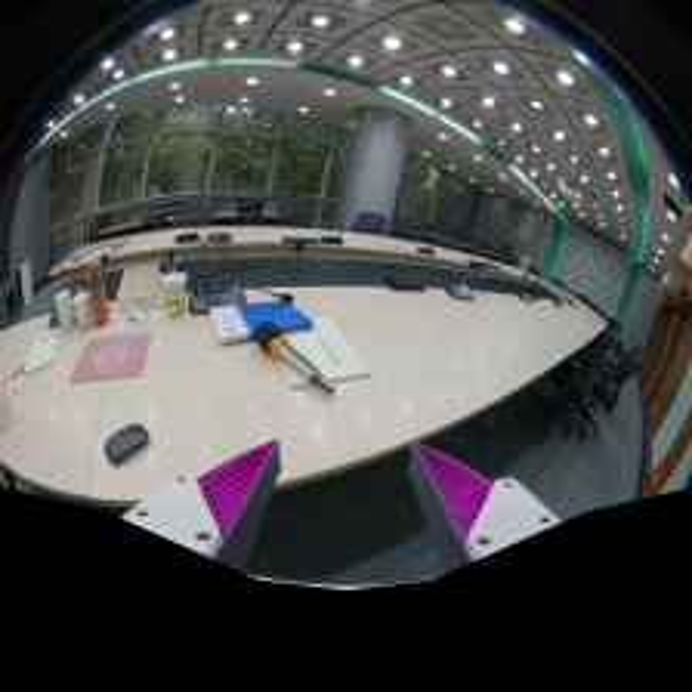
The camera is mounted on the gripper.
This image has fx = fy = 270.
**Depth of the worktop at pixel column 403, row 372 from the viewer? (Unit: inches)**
Approximately 29.3 inches.

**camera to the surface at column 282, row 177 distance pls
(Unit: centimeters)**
481.0 centimeters from the camera.

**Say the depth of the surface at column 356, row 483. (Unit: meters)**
The depth is 1.285 meters.

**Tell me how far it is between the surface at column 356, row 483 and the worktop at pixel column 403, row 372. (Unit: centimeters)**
Roughly 85.0 centimeters in a straight line.

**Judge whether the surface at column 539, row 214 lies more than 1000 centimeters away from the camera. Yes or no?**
No.

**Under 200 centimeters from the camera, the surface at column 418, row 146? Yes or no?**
No.

